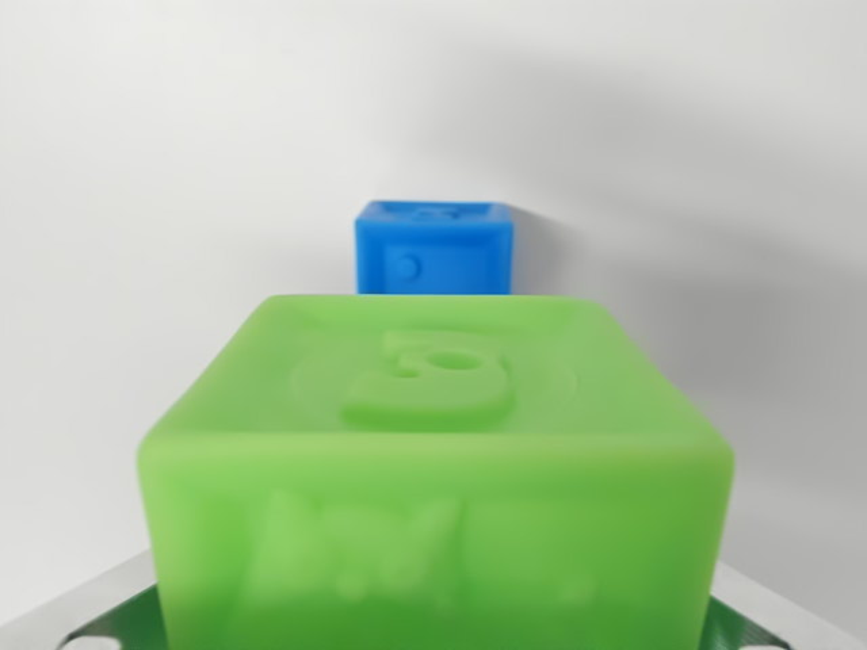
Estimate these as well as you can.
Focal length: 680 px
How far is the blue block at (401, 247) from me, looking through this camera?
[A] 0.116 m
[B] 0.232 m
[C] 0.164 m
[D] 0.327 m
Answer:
[B] 0.232 m
